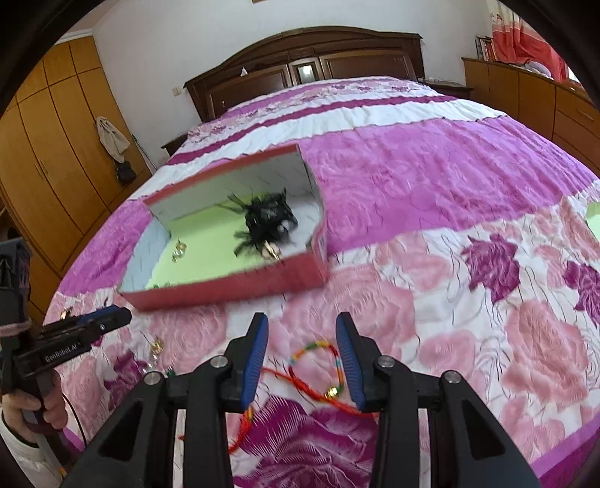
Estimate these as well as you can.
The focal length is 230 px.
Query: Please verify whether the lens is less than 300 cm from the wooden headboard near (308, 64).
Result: yes
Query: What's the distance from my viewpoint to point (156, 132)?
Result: about 173.9 cm
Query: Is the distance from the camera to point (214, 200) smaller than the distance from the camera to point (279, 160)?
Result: no
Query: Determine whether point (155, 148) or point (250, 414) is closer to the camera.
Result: point (250, 414)
